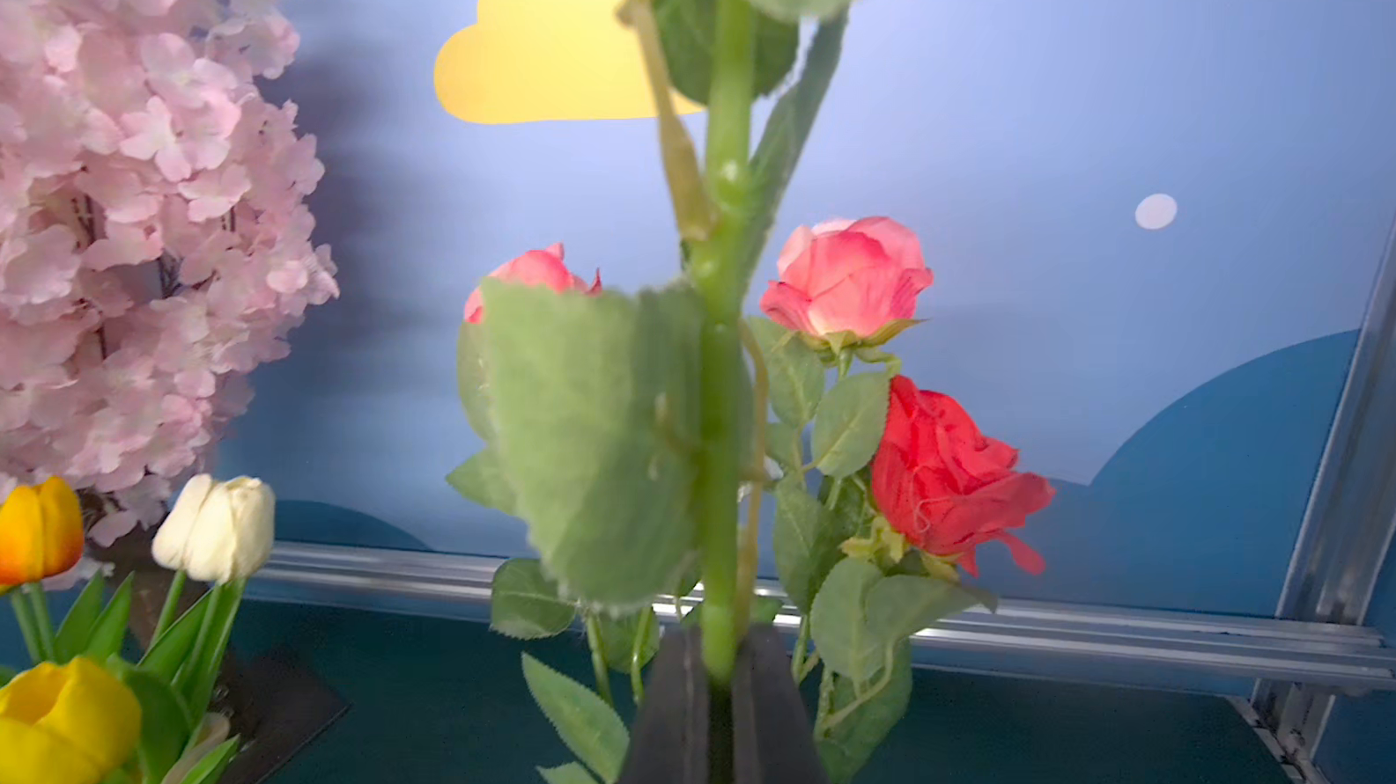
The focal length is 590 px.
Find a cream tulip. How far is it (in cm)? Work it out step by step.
Location: (215, 531)
Endpoints: (161, 525), (272, 532)
Apparent span = sqrt((272 - 161)^2 + (532 - 525)^2) = 111 px
Physical span ≈ 5.4 cm
Depth = focal length * physical span / apparent span = 590 * 5.4 / 111 = 28.7 cm
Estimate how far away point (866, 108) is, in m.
0.43
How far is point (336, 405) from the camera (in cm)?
63.4
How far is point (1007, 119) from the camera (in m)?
0.42
